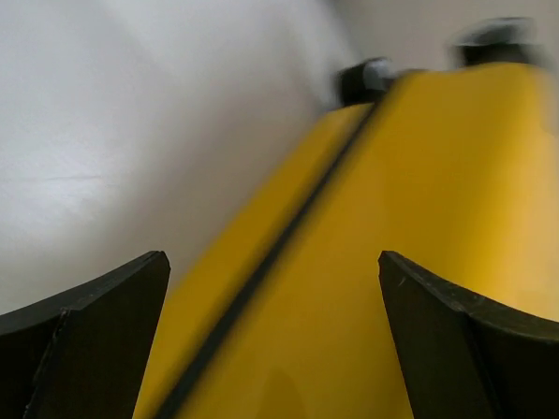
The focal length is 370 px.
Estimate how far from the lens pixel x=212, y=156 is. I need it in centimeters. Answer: Looks like 28.6 centimeters.
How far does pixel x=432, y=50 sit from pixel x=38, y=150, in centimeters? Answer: Close to 45.2 centimeters.
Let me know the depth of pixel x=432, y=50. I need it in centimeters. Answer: 46.5 centimeters or so.
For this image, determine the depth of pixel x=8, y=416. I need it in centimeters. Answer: 6.7 centimeters from the camera.
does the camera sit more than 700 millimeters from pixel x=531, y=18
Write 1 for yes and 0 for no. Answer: 0
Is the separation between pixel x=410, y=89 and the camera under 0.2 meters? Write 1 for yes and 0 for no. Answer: 0
